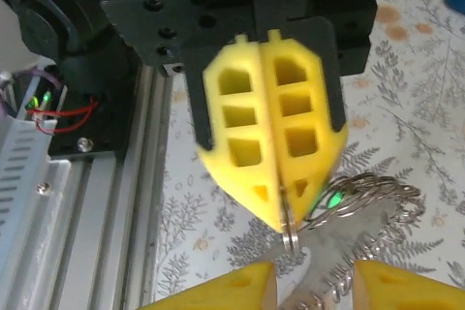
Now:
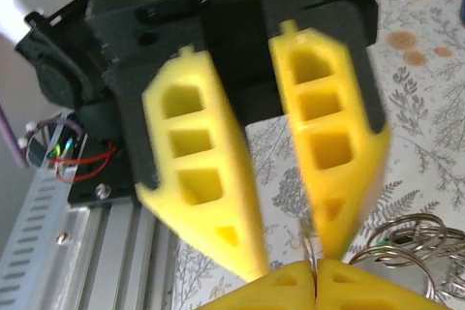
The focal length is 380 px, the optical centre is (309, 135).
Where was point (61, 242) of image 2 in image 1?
[42, 193]
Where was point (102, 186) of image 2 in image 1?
[84, 140]
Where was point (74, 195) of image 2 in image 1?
[54, 146]
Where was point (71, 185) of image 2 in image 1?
[51, 137]
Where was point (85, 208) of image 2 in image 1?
[66, 160]
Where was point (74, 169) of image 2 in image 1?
[53, 121]
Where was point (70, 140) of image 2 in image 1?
[48, 93]
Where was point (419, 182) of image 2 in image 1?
[396, 150]
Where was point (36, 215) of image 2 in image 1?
[14, 165]
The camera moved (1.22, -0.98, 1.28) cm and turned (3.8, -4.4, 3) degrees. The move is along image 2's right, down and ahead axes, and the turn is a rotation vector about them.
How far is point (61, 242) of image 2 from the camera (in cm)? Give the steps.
Same point in image 1: (42, 193)
Lens distortion: small
With the camera's turn undone = (42, 193) rotated by (-3.8, 4.4, -3) degrees = (84, 228)
Parallax in x = 84 − 61 = 23 px
Pixels from centre = 84 − 309 = -225 px
Depth = (focal length × move right − pixels from centre × move ahead) / parallax = (380 × 1.22 − (-225) × 1.28) / 23 = (463.6 − (-288)) / 23 = 751.6 / 23 = 32.7 cm
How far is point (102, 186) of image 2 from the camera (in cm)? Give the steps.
Same point in image 1: (84, 140)
Lens distortion: small
With the camera's turn undone = (84, 140) rotated by (-3.8, 4.4, -3) degrees = (122, 175)
Parallax in x = 122 − 102 = 20 px
Pixels from centre = 122 − 309 = -187 px
Depth = (focal length × move right − pixels from centre × move ahead) / parallax = (380 × 1.22 − (-187) × 1.28) / 20 = (463.6 − (-239.36)) / 20 = 702.96 / 20 = 35.1 cm
